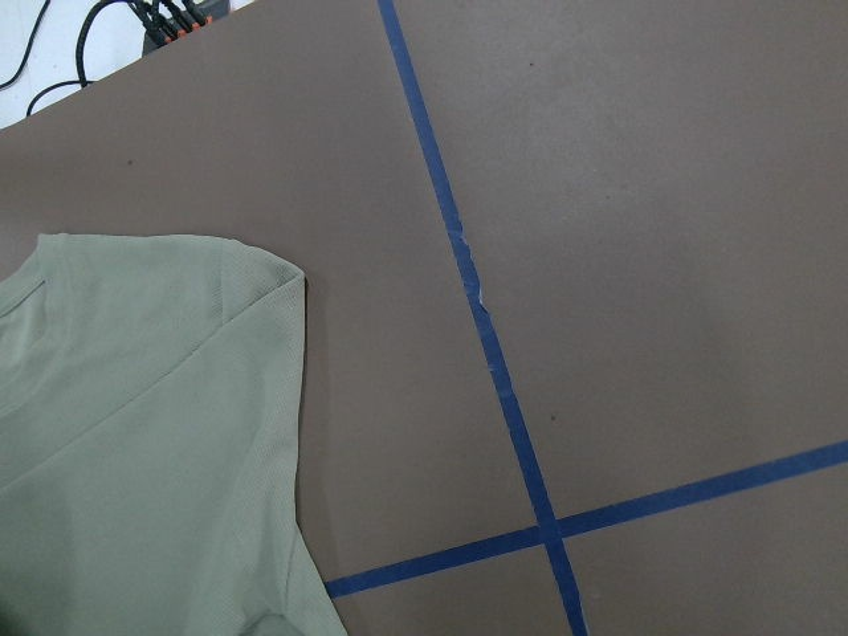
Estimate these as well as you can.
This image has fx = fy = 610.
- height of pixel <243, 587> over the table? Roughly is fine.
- It's 2 cm up.
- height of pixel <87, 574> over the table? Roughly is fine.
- Its height is 0 cm.
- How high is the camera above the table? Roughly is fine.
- The camera is at 35 cm.
